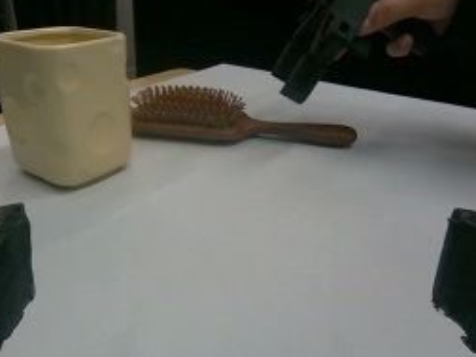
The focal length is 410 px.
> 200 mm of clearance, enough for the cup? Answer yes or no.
yes
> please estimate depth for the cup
275 mm, roughly.
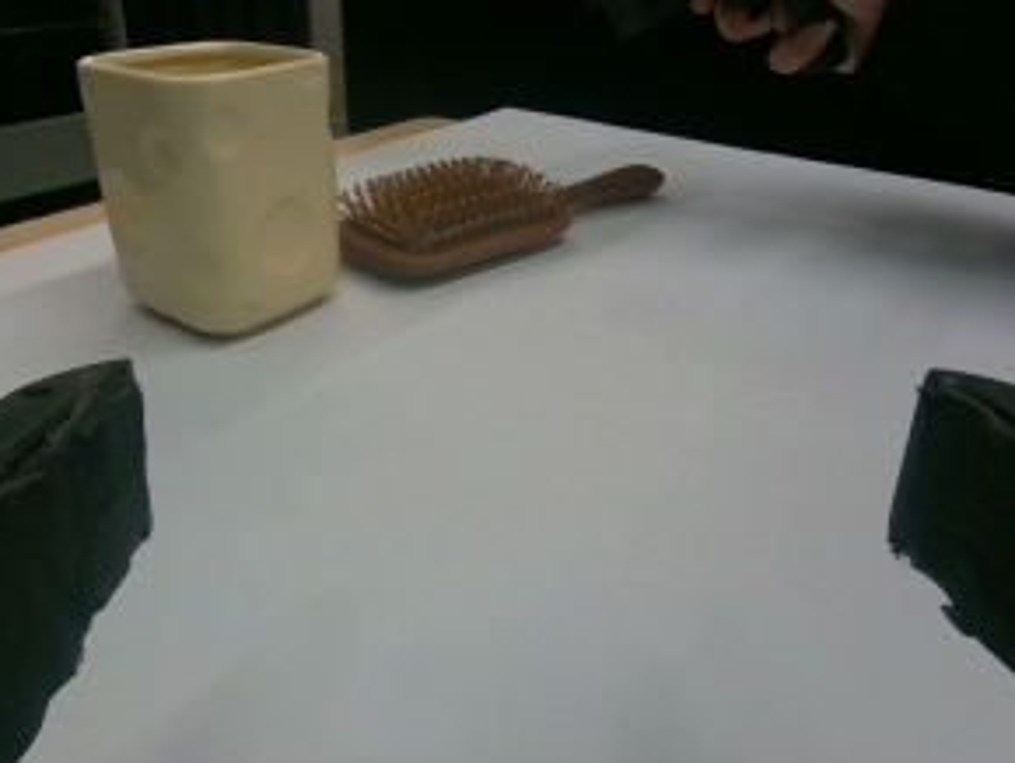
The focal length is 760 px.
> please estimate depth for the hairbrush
391 mm, roughly.
